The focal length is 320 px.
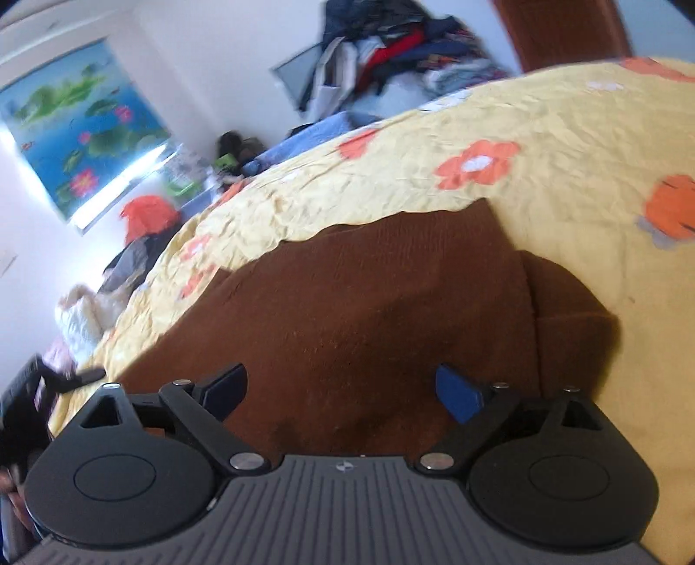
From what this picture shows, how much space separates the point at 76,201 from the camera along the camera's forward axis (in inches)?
65.56

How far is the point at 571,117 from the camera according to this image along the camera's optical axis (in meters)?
0.28

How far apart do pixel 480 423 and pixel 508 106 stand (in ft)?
1.64

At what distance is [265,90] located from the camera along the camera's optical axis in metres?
2.60

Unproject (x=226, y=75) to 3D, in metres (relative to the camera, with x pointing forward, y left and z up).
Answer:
(2.525, 1.186, 2.143)

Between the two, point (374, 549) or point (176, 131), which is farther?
point (176, 131)

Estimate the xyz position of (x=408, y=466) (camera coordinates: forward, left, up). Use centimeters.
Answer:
(5.6, -1.2, -3.4)

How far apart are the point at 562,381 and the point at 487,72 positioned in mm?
2477

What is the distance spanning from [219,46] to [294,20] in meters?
0.83

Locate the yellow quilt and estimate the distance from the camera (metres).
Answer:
[543, 130], 0.291 metres

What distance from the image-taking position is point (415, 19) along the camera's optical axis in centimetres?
155.1

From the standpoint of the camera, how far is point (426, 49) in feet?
5.58

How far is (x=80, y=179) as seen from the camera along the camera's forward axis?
66.05 inches

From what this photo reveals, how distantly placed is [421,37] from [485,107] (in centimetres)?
189.0

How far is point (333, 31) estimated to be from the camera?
181.7 centimetres

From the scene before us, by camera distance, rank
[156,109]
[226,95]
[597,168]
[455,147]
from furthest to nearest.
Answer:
[226,95]
[156,109]
[455,147]
[597,168]

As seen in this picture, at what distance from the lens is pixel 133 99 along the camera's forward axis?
6.570 ft

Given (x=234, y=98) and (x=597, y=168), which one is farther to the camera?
(x=234, y=98)
